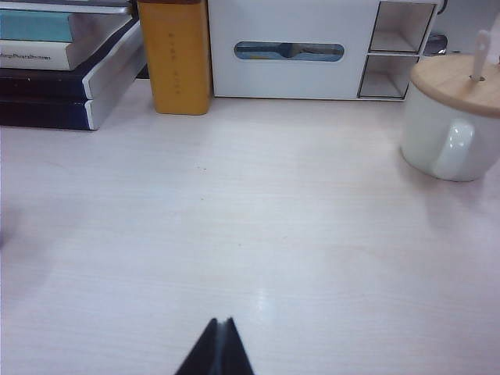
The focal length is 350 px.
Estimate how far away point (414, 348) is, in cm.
20.7
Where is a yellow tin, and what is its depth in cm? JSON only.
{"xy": [182, 57], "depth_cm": 35.6}
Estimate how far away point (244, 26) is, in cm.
37.2
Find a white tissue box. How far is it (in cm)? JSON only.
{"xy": [289, 48], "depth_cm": 39.0}
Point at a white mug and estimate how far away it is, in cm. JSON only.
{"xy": [450, 125], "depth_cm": 27.9}
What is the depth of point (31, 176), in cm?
31.1
